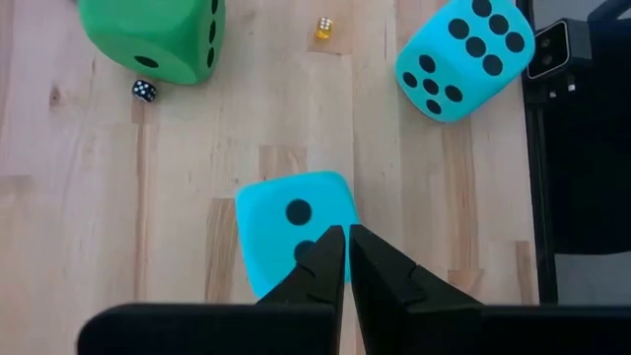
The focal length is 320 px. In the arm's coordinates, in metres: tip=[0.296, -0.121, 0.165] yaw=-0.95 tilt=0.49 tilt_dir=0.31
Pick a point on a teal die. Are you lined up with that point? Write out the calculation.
Teal die: pixel (290, 207)
Where the gripper would land: (310, 227)
Error right in the image ≈ -0.013 m
Error up in the image ≈ 0.013 m
Image right, in the arm's axes = (cos(yaw), sin(yaw)) = (cos(-0.95), sin(-0.95)) = (0.582, -0.813)
Image up, in the arm's axes = (-sin(yaw), cos(yaw)) = (0.813, 0.582)
Move = error right × image right + error up × image up = -0.013 × (0.582, -0.813) + 0.013 × (0.813, 0.582) = (0.003, 0.018) m
New position = tip + move = (0.296, -0.121) + (0.003, 0.018) = (0.299, -0.103) m
Distance to move = √(0.003² + 0.018²) = 0.018 m
Lined up (within 0.02 m)? 0.018 < 0.02, so yes
